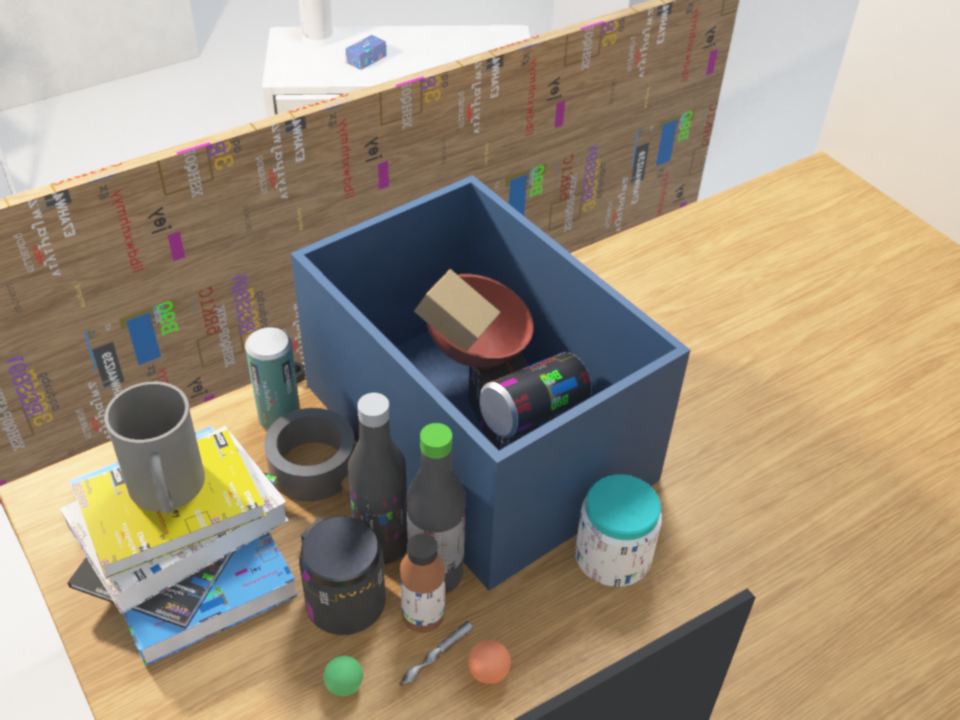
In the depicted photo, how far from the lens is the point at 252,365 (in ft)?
4.130

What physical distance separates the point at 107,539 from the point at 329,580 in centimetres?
23.5

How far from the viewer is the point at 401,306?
55.19 inches

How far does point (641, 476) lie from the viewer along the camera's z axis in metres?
1.261

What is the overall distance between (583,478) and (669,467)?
7.48 inches

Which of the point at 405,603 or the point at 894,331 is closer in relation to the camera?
the point at 405,603

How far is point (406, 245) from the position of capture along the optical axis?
1338mm

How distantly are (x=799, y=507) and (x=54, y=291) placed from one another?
0.999 meters

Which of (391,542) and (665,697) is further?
(391,542)

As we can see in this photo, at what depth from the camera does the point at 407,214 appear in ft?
4.285

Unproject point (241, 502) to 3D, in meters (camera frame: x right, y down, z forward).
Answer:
(-0.250, 0.150, 1.142)

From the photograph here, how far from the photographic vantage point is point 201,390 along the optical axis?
67.96 inches

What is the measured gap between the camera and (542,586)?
1.193 meters

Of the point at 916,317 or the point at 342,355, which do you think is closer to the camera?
the point at 342,355

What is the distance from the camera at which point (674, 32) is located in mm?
1820

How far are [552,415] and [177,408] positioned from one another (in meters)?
0.414

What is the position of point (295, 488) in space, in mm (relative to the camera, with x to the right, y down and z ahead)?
(-212, 148, 1249)

